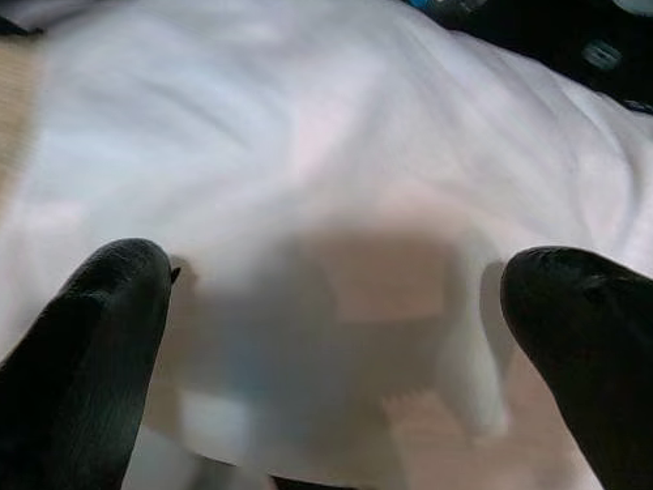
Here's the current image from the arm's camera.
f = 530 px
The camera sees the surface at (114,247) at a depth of 10 cm.
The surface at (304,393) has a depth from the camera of 12 cm.
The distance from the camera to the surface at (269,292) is 12 cm.
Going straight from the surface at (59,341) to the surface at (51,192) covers 8 cm.
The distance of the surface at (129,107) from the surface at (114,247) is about 4 cm.
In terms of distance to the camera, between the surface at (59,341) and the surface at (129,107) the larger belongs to the surface at (129,107).
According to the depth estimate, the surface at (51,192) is 13 cm from the camera.
